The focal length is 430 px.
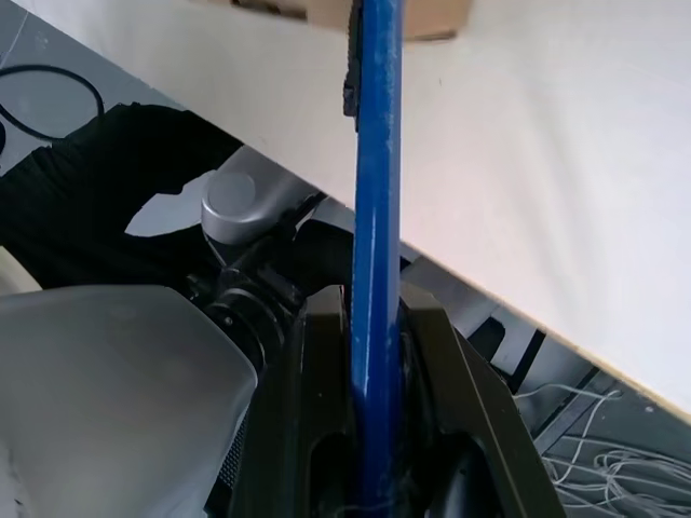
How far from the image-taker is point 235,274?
1.358ft

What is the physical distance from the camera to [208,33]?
0.25 meters

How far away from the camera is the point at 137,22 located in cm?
28.0

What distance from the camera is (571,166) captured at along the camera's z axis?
17.5 centimetres

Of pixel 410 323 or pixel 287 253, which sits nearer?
pixel 410 323

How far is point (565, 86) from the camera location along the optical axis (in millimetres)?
164

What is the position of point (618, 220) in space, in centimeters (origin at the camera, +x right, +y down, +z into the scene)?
(11.6, -1.6, 17.4)

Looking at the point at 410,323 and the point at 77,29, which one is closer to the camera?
the point at 410,323

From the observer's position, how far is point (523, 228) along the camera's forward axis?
0.642 feet

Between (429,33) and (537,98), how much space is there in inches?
2.04

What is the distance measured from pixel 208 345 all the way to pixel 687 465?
3.301 ft

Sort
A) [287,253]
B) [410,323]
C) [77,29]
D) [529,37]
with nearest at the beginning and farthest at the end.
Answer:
1. [410,323]
2. [529,37]
3. [77,29]
4. [287,253]

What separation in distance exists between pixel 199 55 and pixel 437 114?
15.8cm

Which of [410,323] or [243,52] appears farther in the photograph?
[243,52]

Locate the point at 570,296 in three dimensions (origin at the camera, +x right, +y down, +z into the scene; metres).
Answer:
(0.104, 0.016, 0.189)

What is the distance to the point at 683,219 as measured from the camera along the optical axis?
0.16 m

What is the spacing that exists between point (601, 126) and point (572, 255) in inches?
2.17

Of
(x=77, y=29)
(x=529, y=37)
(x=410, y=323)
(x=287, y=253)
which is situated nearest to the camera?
(x=410, y=323)

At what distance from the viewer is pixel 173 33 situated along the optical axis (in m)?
0.27

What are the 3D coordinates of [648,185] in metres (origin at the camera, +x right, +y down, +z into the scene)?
(0.121, -0.029, 0.163)

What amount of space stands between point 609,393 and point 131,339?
0.90 m

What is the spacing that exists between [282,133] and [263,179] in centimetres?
21.0

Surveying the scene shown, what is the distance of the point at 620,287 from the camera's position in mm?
179
